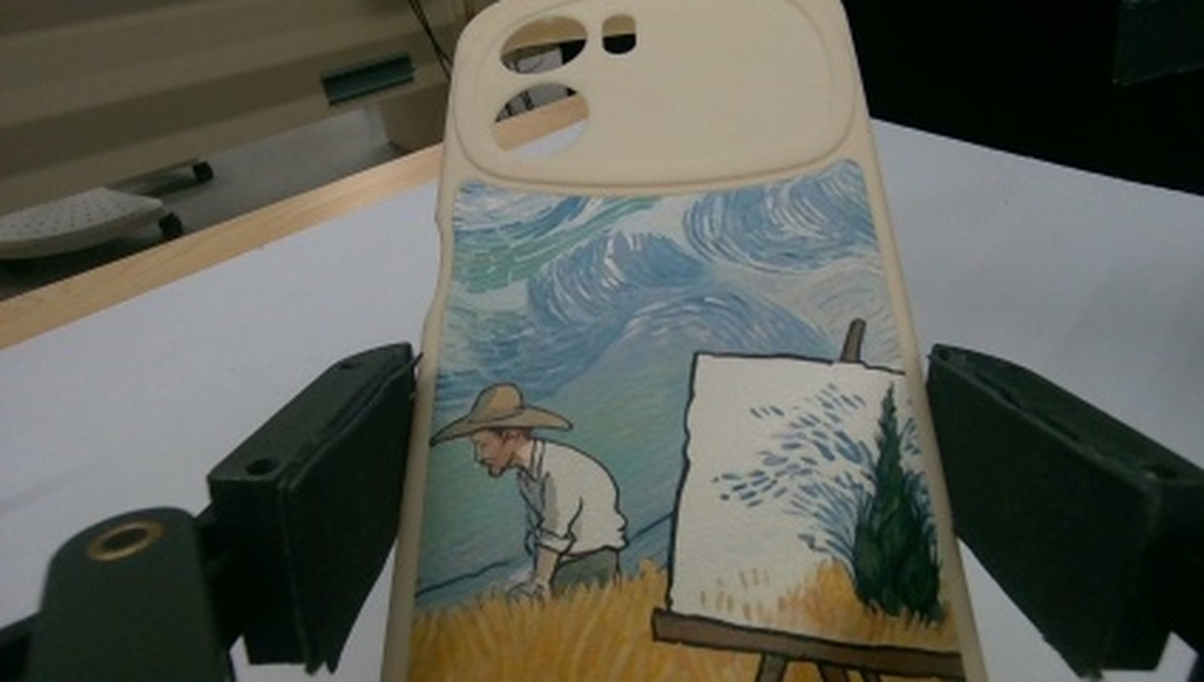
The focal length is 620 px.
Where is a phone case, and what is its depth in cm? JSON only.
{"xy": [674, 518], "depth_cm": 7.8}
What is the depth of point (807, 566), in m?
0.075
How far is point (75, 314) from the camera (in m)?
0.346
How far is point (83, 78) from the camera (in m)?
1.052
